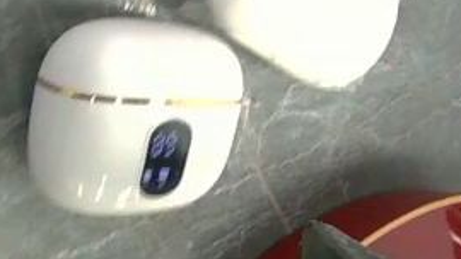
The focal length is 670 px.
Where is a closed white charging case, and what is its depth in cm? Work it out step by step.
Position in the image: (135, 116)
Opposite edges: (126, 213), (143, 19)
Span in the image = √((143 − 126)² + (213 − 19)²) = 195 px
True span ≈ 4.3 cm
Depth = focal length × true span ÷ span in the image = 670 × 4.3 ÷ 195 = 14.8 cm
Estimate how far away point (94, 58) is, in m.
0.138
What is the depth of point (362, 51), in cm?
18.2
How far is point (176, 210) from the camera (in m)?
0.194
